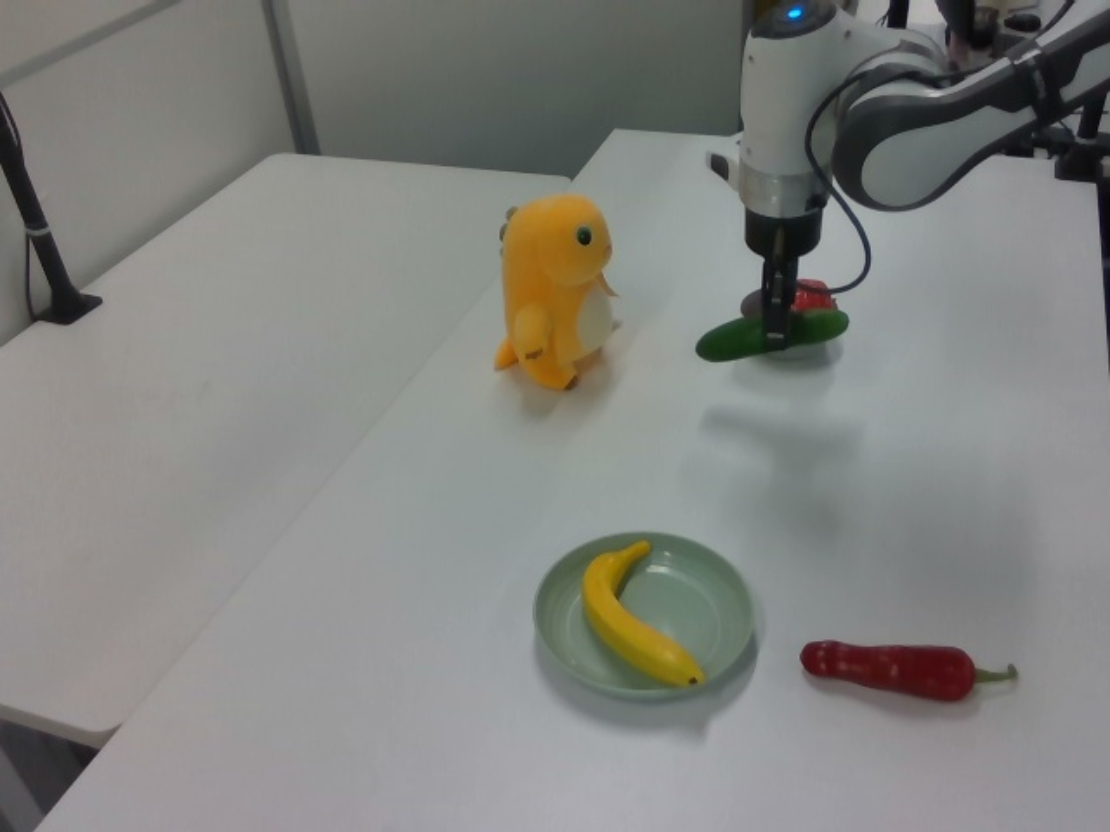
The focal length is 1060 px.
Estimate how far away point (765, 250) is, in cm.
103.5
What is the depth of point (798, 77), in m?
0.892
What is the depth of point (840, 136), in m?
0.868
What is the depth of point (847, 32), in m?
0.887
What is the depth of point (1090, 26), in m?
0.775
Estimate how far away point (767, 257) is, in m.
1.039
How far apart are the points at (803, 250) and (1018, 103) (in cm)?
26.1
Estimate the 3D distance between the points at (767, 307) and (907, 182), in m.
0.226
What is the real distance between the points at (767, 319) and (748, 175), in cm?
15.4
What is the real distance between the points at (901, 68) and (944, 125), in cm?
8.2
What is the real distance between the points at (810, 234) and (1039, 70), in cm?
27.1
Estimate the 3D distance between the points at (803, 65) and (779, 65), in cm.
2.0
